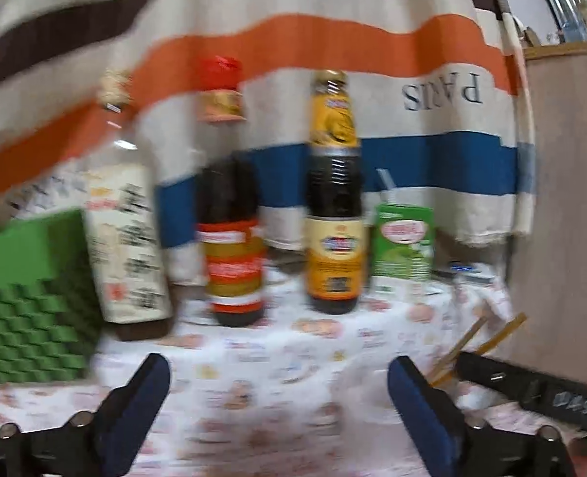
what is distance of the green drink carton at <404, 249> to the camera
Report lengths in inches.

12.5

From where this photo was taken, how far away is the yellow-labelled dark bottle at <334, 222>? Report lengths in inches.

11.0

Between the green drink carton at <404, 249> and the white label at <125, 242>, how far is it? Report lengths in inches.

11.1

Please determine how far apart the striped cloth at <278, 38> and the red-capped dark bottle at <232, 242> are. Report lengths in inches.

8.4

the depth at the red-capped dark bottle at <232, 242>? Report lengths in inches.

10.2

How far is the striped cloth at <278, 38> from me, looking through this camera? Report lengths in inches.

10.0

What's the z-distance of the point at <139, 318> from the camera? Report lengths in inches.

9.6

